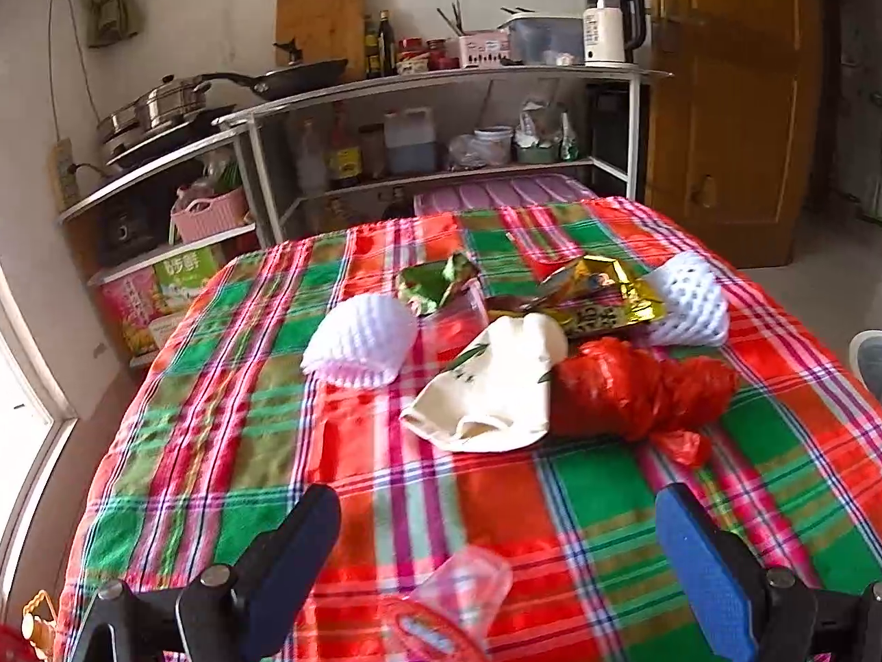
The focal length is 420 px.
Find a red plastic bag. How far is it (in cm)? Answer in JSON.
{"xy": [618, 388], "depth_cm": 19.3}
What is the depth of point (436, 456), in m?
0.219
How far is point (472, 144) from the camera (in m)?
1.184
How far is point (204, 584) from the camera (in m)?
0.060
